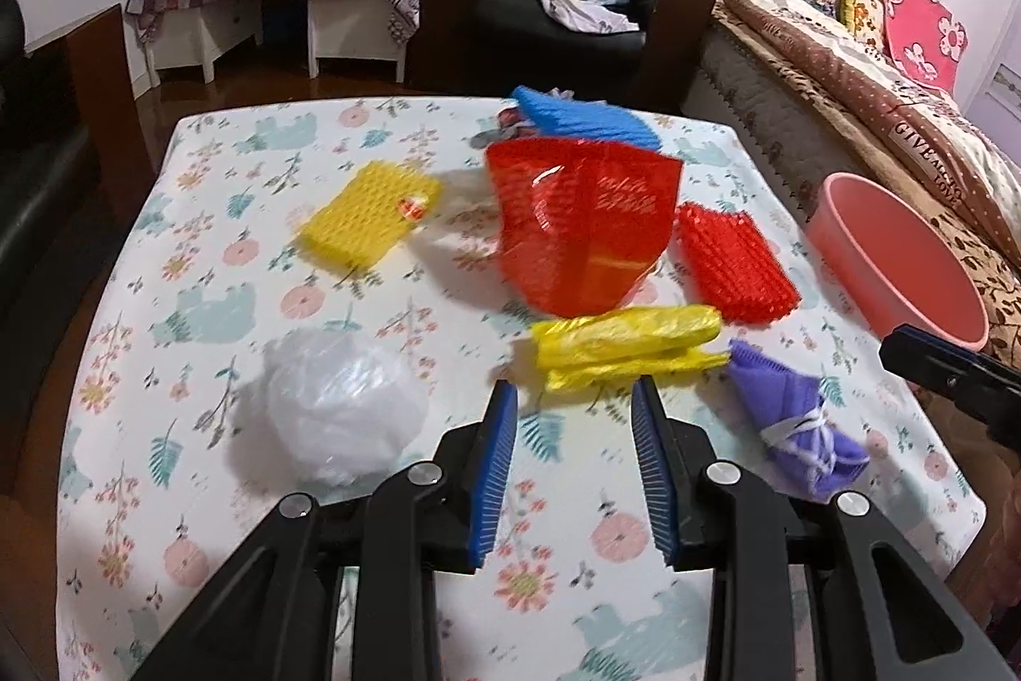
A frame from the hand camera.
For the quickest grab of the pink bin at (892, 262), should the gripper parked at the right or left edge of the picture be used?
right
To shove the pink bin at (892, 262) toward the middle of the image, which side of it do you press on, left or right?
right
